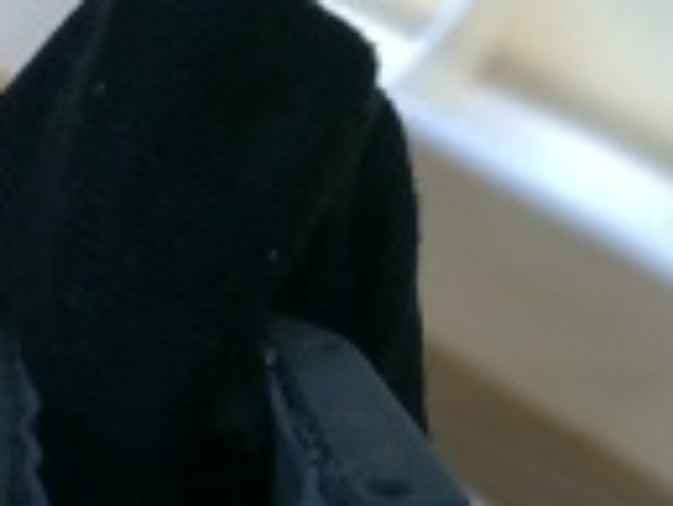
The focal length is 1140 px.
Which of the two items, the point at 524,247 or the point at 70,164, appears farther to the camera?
the point at 524,247

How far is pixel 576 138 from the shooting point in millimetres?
242

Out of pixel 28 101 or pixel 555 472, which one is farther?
pixel 555 472

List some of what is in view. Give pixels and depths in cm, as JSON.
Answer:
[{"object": "black folded cloth", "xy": [185, 200], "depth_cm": 9.2}]

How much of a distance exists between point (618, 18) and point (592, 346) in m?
0.070

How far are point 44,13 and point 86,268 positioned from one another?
0.394 ft

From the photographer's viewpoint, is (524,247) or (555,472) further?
(555,472)

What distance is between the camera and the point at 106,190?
0.090 m

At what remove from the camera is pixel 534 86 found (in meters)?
0.246

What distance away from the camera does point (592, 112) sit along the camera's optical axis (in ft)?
0.801

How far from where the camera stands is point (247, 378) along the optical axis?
9.4 centimetres

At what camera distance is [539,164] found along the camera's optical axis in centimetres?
24.0

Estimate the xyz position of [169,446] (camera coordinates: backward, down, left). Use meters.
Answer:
(-0.090, 0.015, 0.013)

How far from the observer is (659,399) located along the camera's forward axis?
0.601 feet

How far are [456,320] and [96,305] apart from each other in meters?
0.126

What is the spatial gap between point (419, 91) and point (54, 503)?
0.448 feet

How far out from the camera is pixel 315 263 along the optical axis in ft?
0.361

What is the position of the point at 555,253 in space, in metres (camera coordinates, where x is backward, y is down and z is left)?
(-0.161, 0.000, -0.027)
